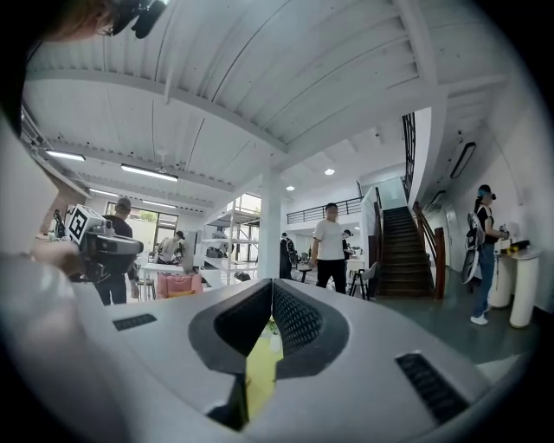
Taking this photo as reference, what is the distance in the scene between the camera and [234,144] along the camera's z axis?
74.83 inches

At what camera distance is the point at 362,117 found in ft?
3.456

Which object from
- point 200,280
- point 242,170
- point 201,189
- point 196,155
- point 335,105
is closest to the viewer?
point 335,105

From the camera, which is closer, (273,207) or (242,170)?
(273,207)

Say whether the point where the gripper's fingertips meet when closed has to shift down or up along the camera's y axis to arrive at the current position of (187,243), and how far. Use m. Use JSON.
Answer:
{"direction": "down", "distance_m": 1.172}

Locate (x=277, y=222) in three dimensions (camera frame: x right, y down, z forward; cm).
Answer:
(4.9, 10.1, 198.1)

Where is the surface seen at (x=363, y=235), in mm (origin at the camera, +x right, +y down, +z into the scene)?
(1971, 431, 2517)

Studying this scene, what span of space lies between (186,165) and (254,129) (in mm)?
1821

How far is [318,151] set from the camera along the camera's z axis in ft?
5.420

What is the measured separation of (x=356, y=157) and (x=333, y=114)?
19.474 ft

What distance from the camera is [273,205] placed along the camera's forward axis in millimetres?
1979

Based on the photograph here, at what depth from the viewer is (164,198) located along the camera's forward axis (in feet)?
11.925

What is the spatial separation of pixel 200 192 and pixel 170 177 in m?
1.791

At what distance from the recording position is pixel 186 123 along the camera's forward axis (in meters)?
1.381

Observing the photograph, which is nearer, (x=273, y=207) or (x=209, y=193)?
(x=273, y=207)

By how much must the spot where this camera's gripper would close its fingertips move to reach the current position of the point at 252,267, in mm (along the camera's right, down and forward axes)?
(-337, 758, 1842)

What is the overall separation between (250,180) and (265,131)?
110.9 centimetres

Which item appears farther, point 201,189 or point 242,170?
point 201,189

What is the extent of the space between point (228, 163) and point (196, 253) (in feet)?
16.185

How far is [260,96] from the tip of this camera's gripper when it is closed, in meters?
1.726

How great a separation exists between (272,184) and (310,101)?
1262mm

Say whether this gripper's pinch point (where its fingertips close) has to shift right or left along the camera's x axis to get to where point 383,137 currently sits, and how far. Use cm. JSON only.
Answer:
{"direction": "right", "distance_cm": 482.5}

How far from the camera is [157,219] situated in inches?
179.21

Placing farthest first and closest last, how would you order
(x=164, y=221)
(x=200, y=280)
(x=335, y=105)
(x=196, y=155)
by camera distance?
(x=164, y=221) → (x=196, y=155) → (x=200, y=280) → (x=335, y=105)

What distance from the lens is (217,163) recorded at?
2373 mm

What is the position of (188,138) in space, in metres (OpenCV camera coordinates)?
(-1.353, -1.233, 1.652)

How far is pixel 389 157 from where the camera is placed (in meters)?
4.598
